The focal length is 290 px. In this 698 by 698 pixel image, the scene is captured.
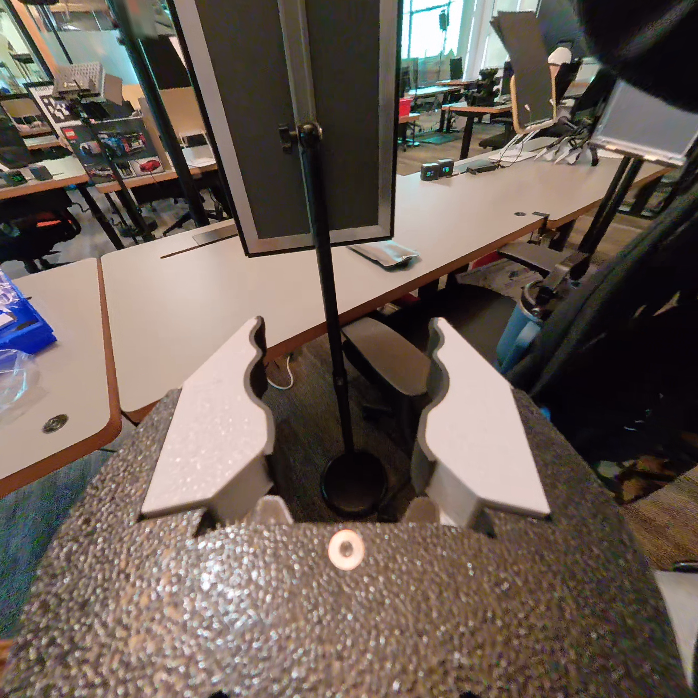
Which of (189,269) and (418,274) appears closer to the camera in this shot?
(418,274)

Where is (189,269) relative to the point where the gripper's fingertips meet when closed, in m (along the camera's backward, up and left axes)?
(-0.663, 0.208, 0.444)

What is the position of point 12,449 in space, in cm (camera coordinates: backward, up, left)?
(-43.6, -14.9, 50.2)

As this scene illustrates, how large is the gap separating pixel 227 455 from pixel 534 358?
36.5cm

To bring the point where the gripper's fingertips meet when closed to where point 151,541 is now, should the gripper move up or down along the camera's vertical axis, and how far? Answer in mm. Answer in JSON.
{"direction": "down", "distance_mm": 50}

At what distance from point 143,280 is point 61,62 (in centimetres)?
597.2

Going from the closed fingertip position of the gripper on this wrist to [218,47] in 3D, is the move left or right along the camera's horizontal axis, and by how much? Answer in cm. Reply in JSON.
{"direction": "left", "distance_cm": 14.5}

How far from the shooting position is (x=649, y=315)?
264 mm

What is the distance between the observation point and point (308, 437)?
1224 millimetres

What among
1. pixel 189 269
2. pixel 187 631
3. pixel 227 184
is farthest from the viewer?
pixel 189 269

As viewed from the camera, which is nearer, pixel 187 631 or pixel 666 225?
pixel 187 631

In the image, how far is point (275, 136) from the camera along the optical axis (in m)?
0.384

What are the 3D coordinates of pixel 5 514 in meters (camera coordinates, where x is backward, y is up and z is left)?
(-1.086, -0.615, 1.273)

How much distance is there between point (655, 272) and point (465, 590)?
1.019 ft

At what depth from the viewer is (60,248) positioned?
9.538 feet

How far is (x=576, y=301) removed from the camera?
0.950 feet

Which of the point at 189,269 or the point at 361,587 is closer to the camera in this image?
the point at 361,587

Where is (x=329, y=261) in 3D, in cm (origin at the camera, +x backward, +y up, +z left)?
(-48.2, 14.5, 3.1)

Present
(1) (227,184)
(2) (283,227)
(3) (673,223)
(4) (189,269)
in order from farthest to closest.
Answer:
(4) (189,269) → (2) (283,227) → (1) (227,184) → (3) (673,223)

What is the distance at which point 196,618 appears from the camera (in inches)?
1.67

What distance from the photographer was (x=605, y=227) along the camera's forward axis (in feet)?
2.798

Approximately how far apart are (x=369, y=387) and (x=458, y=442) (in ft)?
4.364

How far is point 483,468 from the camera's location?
0.221ft

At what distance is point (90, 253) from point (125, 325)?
118.54 inches

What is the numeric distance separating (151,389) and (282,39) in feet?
1.709

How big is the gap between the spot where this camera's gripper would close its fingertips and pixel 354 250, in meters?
0.725

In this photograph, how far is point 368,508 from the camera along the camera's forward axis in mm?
979
